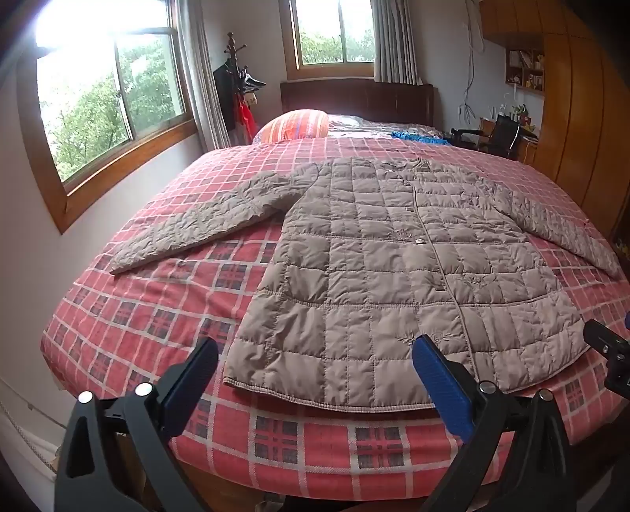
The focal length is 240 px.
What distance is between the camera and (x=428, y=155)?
653 mm

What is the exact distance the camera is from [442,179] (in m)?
0.54

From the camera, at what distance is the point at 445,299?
0.932ft

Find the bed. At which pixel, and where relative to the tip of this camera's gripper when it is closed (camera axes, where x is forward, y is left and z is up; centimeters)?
(130,315), offset (19.6, 31.7, -4.5)

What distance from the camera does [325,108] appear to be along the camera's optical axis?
2.41 metres

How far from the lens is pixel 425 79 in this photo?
1987mm

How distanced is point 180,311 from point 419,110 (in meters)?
3.05

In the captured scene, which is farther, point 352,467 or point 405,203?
point 405,203

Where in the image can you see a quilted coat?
(393,256)

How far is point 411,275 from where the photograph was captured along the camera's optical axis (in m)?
0.32

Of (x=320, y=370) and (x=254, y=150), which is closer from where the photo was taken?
(x=320, y=370)

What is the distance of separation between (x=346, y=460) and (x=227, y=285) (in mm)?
294

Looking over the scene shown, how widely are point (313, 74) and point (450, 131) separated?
1.83 m

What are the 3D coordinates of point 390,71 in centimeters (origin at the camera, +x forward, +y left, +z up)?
(194.1, -85.0, 221.6)

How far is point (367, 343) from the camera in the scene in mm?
258

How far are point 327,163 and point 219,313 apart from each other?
19.30 inches

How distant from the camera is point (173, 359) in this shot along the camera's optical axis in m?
0.27

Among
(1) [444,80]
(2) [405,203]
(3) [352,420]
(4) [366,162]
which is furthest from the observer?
(1) [444,80]

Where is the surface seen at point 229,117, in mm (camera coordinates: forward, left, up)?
(2017, 863, 1541)
